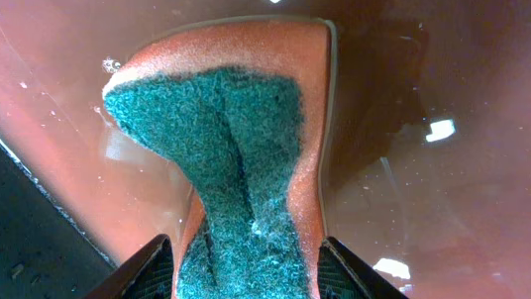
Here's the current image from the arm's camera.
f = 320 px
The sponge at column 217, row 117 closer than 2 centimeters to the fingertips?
no
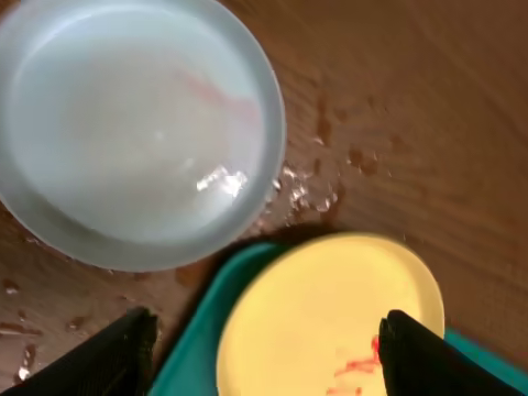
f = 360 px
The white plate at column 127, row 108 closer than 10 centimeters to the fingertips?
no
